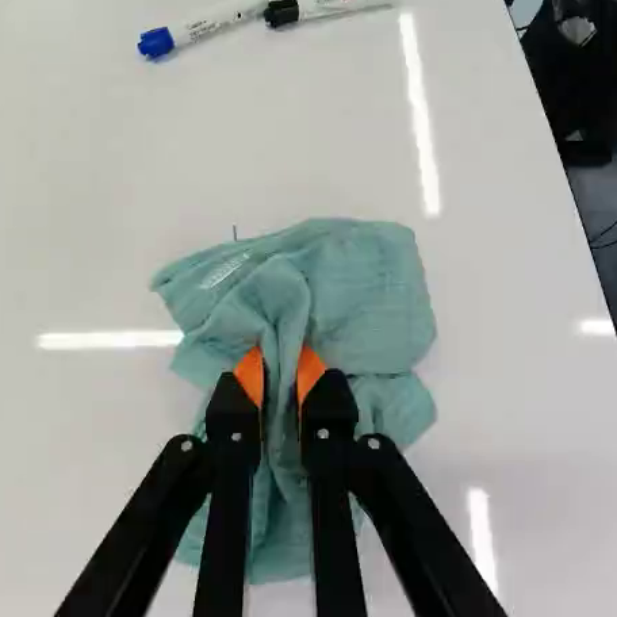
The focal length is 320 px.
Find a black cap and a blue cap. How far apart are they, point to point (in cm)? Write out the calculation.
Black cap: pixel (283, 11), depth ≈ 27.7 cm
Blue cap: pixel (158, 42), depth ≈ 27.2 cm
Gap in the image plane ≈ 11.1 cm
Depth gap = 27.7 − 27.2 = 0.5 cm
Straight-line distance = √(gap in the image plane² + depth gap²) = √(11.1² + 0.5²) = 11.1 cm
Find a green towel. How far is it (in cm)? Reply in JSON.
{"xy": [355, 299], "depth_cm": 20.0}
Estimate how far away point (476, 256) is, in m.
0.238
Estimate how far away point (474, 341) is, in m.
0.224
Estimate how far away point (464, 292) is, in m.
0.232
